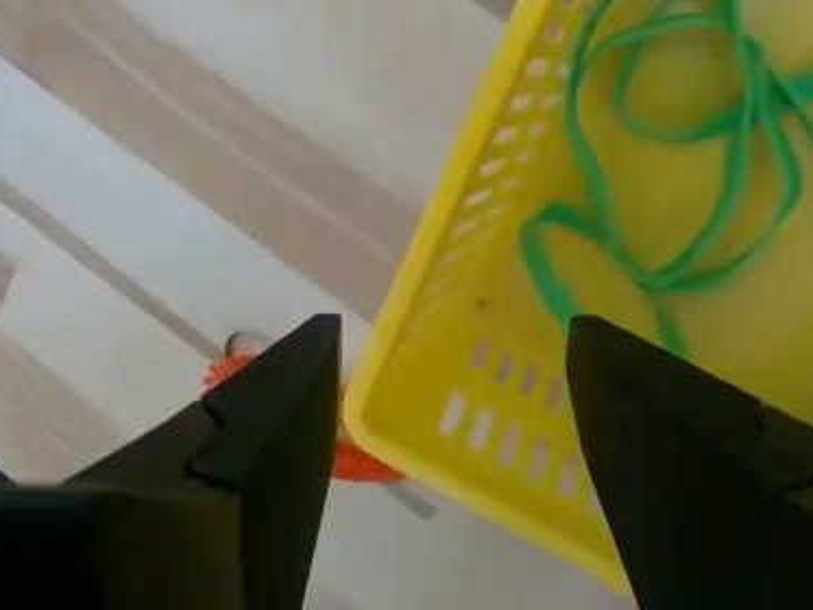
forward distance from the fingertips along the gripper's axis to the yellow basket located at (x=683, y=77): 72 mm
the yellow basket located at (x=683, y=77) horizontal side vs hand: Right
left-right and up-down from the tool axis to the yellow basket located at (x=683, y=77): Right by 58 mm and up by 29 mm
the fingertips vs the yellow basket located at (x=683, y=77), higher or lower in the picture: Lower
